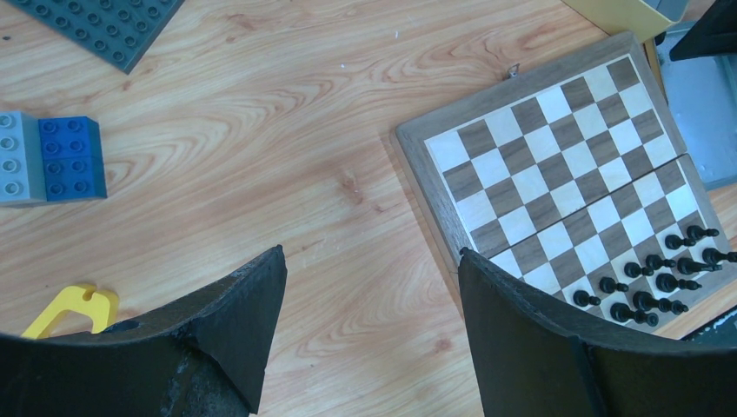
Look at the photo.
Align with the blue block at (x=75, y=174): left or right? Looks like left.
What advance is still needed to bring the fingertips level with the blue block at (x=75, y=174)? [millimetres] 121 millimetres.
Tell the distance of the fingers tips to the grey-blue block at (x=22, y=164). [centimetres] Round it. I'd put it at 28 centimetres.
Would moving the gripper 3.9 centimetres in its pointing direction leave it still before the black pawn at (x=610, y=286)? Yes
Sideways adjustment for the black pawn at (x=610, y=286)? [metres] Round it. Estimate: 0.23 metres right.
